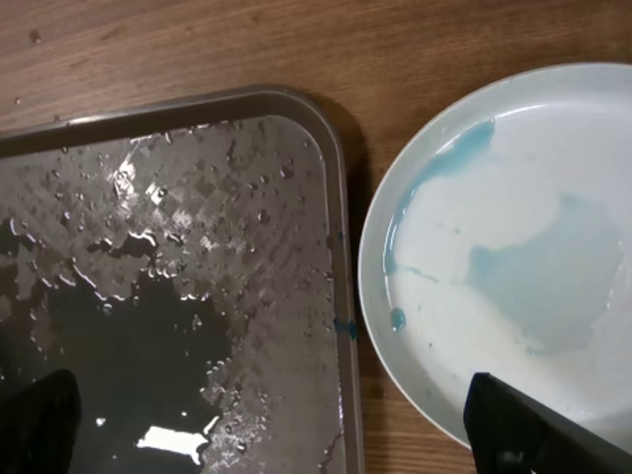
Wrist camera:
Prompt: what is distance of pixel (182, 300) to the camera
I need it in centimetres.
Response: 27.3

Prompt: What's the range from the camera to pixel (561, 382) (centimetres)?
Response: 23.0

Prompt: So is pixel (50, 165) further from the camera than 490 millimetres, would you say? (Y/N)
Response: N

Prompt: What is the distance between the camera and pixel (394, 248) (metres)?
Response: 0.239

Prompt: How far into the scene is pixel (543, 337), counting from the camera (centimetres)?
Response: 23.0

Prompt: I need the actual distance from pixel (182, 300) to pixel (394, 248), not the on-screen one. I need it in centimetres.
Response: 13.9

